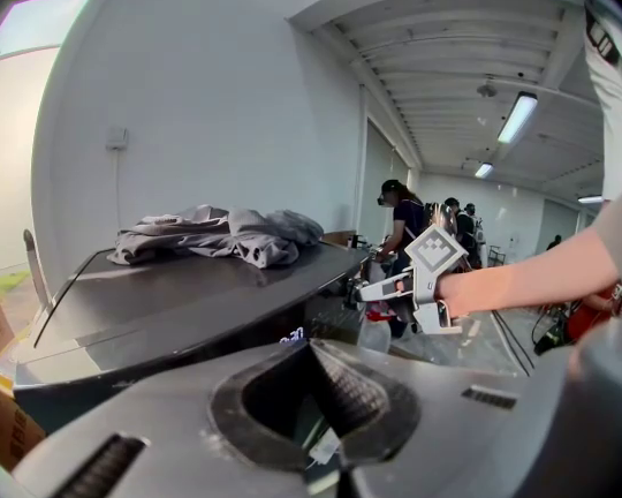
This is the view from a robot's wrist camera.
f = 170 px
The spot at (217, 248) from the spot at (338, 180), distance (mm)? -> around 1412 millimeters
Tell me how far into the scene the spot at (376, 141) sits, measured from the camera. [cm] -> around 232.5 centimeters
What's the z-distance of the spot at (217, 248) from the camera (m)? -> around 0.328 meters
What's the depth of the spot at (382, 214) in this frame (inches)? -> around 120.7 inches
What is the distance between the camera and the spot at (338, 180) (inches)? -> around 59.7 inches
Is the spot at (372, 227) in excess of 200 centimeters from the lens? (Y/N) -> Y
